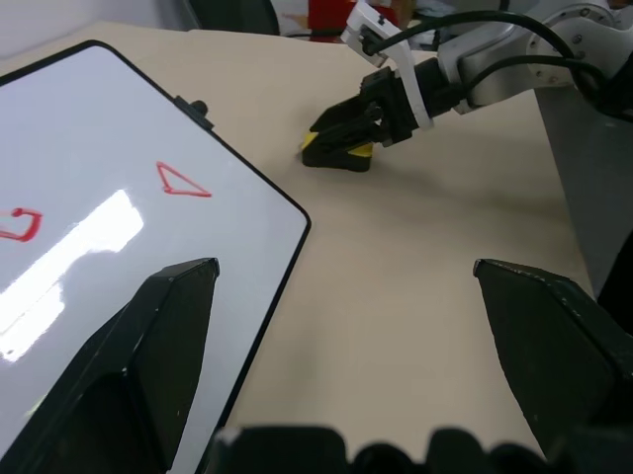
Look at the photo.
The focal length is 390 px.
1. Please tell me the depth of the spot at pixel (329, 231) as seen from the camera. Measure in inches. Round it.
About 12 in from the camera.
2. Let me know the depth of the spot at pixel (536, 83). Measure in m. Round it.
The camera is 0.28 m from the spot at pixel (536, 83).
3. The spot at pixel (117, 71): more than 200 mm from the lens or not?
Yes.
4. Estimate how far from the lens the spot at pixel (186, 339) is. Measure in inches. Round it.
It's about 3 in away.
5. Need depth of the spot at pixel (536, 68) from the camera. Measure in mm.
268 mm from the camera.
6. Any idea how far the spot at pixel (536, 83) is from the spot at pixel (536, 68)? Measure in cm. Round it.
Best guess: 1 cm.
